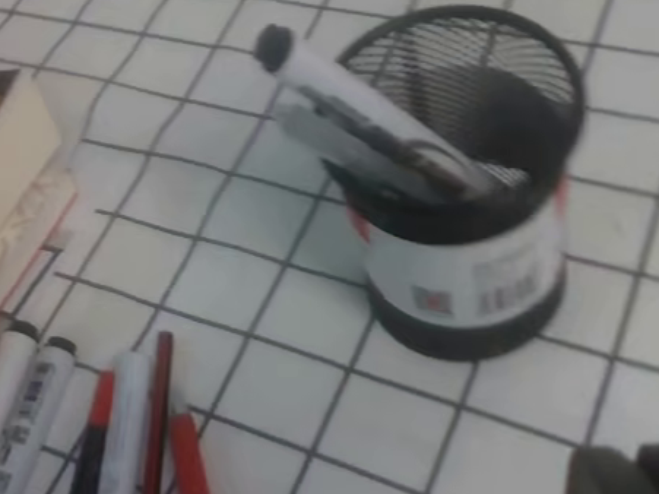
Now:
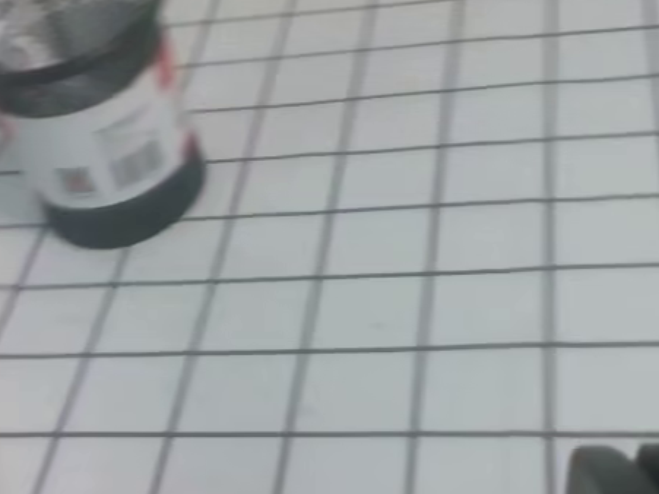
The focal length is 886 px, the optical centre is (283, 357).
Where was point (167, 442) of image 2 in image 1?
out of view
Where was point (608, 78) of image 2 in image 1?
out of view
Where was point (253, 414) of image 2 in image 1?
out of view
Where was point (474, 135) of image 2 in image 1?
out of view
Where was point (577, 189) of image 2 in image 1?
out of view
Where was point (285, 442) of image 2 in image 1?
out of view
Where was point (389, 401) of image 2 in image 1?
out of view
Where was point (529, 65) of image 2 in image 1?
out of view
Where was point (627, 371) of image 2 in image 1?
out of view
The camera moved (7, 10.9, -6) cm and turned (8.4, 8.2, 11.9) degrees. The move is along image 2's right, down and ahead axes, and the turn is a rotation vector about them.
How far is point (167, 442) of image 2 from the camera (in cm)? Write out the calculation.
Same point in image 1: out of view, so can't triangulate
Depth ≈ 30.8 cm
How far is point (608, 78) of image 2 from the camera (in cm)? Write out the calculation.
Same point in image 1: out of view, so can't triangulate
Depth ≈ 38.0 cm
